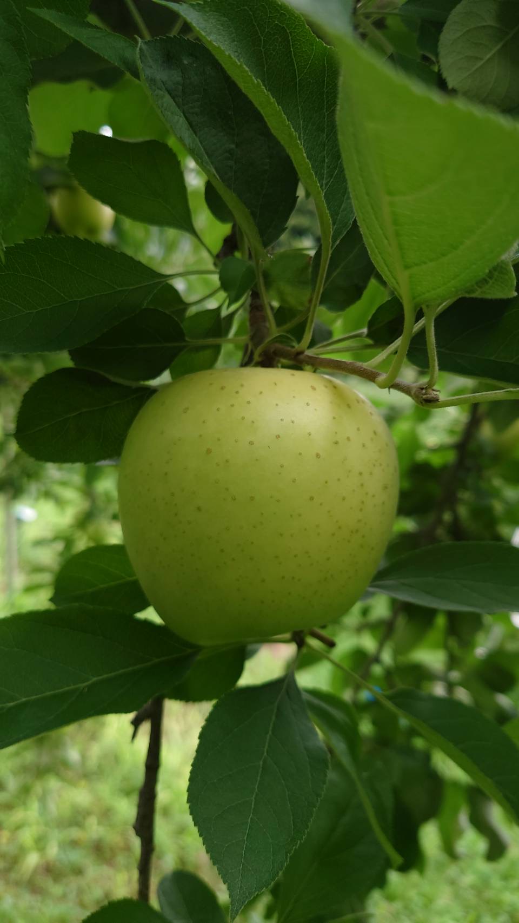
Measured from the camera, point (486, 43) is 32 cm away.
The segment joining point (175, 527) and the green apple at (254, 501) has a length of 3 cm.
The real-world distance between the thin twig at (148, 792) and the green leaf at (222, 134) is approximately 24 cm.
The camera is separated from the thin twig at (148, 792) by 40 cm.
The range from the camera to the green leaf at (222, 134) is 30 cm.
